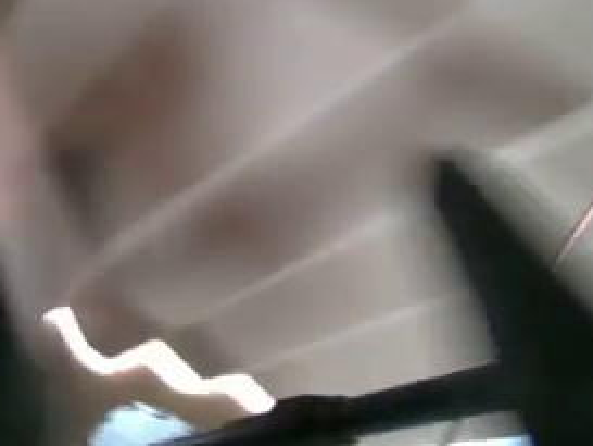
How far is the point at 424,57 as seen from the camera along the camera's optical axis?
0.57 m

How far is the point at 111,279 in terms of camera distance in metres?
0.98

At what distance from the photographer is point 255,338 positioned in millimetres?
1117

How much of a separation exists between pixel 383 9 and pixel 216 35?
0.13 m

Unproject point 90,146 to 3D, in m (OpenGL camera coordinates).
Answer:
(-0.207, 0.076, -0.692)

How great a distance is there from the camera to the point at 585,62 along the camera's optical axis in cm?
57.8

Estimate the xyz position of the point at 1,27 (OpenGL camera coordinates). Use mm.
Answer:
(-238, 158, -541)

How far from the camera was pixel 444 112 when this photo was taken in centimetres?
63.7

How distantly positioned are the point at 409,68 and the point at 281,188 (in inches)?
8.73

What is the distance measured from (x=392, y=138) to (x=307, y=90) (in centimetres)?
10.6

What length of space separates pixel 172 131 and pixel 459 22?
282 mm

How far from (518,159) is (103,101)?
39.0 cm

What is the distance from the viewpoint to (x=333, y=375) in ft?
4.00

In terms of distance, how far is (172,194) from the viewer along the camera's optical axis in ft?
2.51

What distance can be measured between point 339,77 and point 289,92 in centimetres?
4.7

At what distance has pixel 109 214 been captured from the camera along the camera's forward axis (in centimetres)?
81.6

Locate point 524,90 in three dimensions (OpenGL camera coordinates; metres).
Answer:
(0.188, 0.111, -0.612)

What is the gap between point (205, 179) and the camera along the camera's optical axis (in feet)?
2.46
